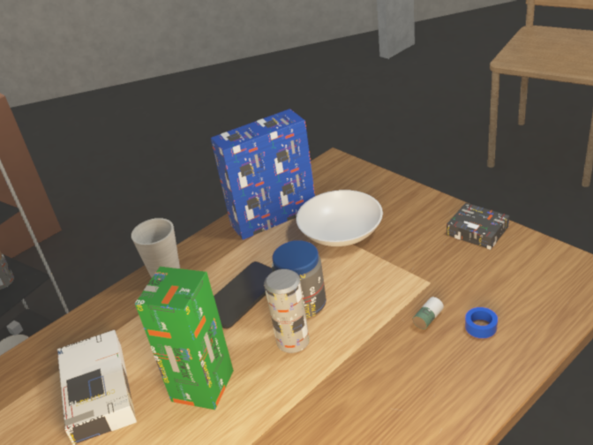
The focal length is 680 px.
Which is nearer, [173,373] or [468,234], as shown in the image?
[173,373]

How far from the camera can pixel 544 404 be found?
1914mm

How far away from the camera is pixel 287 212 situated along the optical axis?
1.32 m

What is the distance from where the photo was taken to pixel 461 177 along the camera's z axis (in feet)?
9.32

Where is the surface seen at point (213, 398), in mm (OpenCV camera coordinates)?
(-120, 254, 972)

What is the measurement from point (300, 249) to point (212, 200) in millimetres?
1901

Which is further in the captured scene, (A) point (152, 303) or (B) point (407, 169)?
(B) point (407, 169)

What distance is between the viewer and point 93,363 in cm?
103.8

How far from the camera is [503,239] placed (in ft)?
3.96

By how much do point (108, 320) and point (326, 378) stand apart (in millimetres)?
410

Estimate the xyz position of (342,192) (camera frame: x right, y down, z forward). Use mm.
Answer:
(90, -58, 1321)

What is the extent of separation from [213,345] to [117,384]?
6.54 inches

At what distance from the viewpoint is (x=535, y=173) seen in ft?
9.19

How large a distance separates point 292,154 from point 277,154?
32mm

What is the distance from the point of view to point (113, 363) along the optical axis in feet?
3.39

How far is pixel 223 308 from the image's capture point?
3.748 feet

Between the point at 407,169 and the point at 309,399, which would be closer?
the point at 309,399
